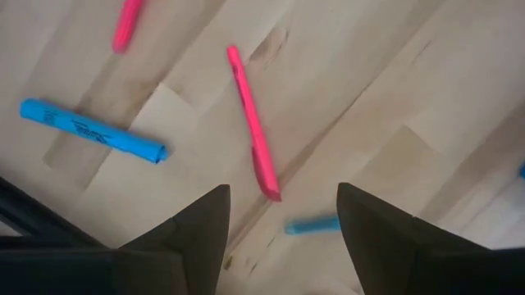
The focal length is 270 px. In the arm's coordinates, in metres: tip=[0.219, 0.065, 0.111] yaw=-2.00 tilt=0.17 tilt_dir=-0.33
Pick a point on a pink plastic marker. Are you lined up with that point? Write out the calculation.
Pink plastic marker: at (263, 166)
Spot straight below the gripper: (274, 143)
Offset right in the image ≈ -0.009 m
Offset up in the image ≈ -0.018 m
Image right, in the arm's axes = (cos(yaw), sin(yaw)) = (cos(-2.00), sin(-2.00)) = (-0.416, -0.909)
Image up, in the arm's axes = (-sin(yaw), cos(yaw)) = (0.909, -0.416)
Move = offset right * image right + offset up * image up = -0.009 * (-0.416, -0.909) + (-0.018) * (0.909, -0.416) = (-0.013, 0.016) m
Goal = tip + move = (0.219, 0.065) + (-0.013, 0.016) = (0.206, 0.081) m
Distance to move = sqrt((-0.013)^2 + 0.016^2) = 0.021 m
Lined up (within 0.02 m)? 0.021 >= 0.02, so no
